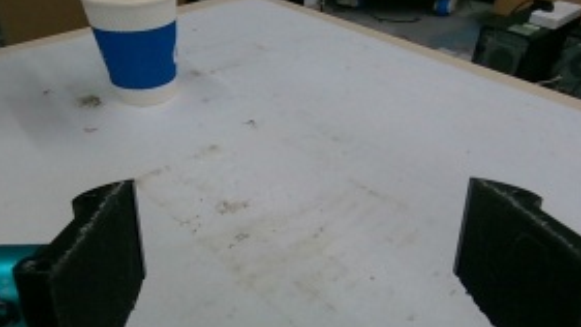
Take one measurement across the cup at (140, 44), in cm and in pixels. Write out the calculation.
Actual size ≈ 6.4 cm
Edges: (98, 44), (174, 44)
Size in the image = 174 - 98 = 76 px
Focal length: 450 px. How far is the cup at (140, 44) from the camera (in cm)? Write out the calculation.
Depth = focal length × actual size / size in the image = 450 × 6.4 / 76 = 37.9 cm
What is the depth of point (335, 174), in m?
0.332
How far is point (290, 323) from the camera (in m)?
0.234
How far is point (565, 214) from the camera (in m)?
0.298
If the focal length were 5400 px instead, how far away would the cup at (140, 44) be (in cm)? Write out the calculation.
Depth = focal length × actual size / size in the image = 5400 × 6.4 / 76 = 454.7 cm
